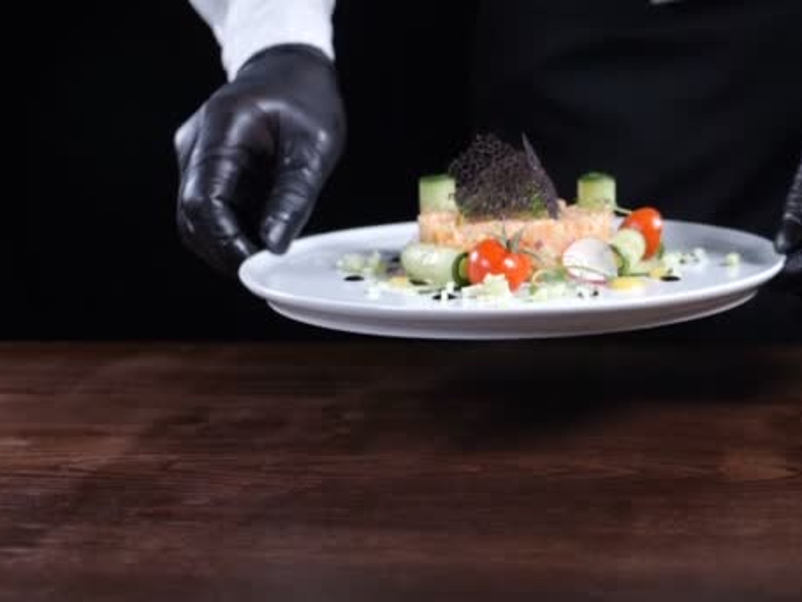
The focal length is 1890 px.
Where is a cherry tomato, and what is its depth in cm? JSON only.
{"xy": [498, 263], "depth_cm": 103.0}
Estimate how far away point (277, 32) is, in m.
1.190
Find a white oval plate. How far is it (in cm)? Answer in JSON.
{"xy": [477, 321], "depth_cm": 89.8}
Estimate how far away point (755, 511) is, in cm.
83.6
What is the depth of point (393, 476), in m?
0.884
